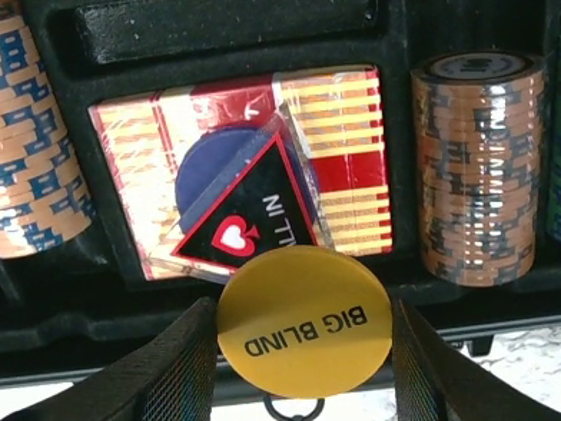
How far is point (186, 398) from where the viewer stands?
0.110 m

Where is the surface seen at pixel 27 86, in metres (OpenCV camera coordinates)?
(-0.073, -0.036, 0.171)

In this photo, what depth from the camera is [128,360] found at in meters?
0.105

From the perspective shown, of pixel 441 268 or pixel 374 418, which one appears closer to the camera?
pixel 441 268

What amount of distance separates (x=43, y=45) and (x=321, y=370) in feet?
0.410

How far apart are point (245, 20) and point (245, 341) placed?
101 millimetres

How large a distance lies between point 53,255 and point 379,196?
127 millimetres

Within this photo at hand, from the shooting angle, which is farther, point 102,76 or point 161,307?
point 161,307

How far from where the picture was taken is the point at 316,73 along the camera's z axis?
0.173 m

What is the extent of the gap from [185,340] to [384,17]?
11.3 centimetres

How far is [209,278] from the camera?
193mm

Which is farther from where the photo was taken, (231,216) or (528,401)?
(231,216)

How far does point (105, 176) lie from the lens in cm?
19.2

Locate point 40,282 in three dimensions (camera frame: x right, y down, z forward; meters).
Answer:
(-0.092, 0.028, 0.222)

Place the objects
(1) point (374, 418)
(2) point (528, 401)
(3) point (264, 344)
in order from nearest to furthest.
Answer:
(2) point (528, 401)
(3) point (264, 344)
(1) point (374, 418)

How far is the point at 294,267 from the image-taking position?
0.465 ft

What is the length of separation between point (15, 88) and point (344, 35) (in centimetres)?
9.7

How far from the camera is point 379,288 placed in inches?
5.60

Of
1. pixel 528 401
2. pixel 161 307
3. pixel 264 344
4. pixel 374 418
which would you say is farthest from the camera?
pixel 374 418

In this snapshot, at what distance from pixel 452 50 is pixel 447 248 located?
6.5 centimetres

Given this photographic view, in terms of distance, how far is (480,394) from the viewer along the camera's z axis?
8.1 cm

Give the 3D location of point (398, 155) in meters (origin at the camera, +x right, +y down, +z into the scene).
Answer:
(0.039, -0.018, 0.183)

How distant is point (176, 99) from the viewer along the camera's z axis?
177mm
